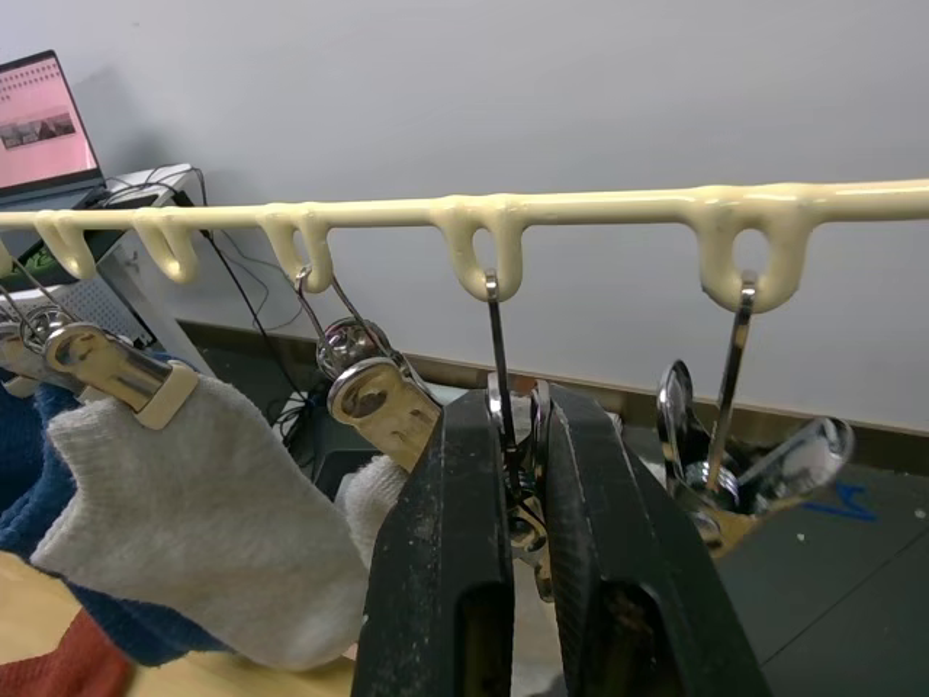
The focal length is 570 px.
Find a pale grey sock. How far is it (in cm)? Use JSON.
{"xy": [195, 516], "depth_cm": 20.5}
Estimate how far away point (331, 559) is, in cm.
25.7
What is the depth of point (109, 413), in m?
0.175
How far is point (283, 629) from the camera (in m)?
0.260
